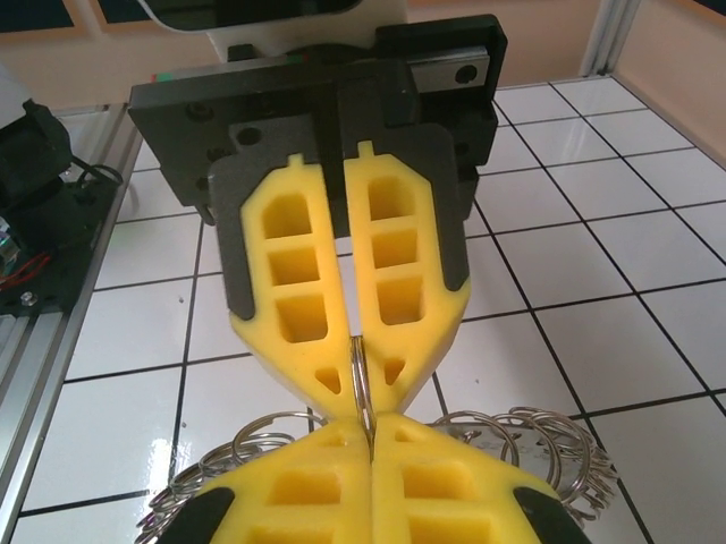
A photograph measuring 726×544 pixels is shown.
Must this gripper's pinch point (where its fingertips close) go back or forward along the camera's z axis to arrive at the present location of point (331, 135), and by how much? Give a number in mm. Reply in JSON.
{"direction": "forward", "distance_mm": 29}

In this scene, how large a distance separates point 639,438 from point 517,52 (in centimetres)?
62.5

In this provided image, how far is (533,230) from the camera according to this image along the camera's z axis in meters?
0.462

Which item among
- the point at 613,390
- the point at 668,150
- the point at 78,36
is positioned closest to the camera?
the point at 613,390

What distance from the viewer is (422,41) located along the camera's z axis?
12.4 cm

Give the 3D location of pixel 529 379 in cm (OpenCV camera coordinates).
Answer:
(13.0, 8.0, 35.0)

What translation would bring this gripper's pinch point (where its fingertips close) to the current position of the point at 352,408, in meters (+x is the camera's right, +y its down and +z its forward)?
(-0.004, -0.006, 0.003)

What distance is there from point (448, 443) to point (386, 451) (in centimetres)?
1.1

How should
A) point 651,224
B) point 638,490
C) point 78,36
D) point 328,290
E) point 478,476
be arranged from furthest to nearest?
point 78,36 → point 651,224 → point 638,490 → point 328,290 → point 478,476

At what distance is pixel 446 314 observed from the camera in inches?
3.99

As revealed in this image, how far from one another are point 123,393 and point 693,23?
78.5 centimetres

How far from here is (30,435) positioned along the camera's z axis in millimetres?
332

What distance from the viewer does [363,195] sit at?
0.105 m

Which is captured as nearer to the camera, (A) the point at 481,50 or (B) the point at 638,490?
(A) the point at 481,50

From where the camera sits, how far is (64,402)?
0.351 m

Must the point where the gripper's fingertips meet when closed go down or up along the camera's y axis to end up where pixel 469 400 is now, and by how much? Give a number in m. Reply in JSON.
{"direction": "down", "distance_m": 0.060}

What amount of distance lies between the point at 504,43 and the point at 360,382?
10.0 cm

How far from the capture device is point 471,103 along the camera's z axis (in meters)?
0.138

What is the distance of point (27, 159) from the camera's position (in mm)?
384

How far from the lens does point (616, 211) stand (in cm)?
47.7

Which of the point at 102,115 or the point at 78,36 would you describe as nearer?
the point at 78,36

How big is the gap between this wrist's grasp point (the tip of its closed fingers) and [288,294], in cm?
3.7

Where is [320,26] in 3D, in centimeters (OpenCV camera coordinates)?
(-1.2, -7.0, 12.4)

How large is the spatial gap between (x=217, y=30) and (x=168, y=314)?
1.119 feet

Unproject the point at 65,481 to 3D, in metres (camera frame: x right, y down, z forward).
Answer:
(-0.209, 0.144, 0.311)

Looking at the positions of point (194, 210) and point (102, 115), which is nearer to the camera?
point (194, 210)

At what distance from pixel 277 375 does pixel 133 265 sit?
0.408m
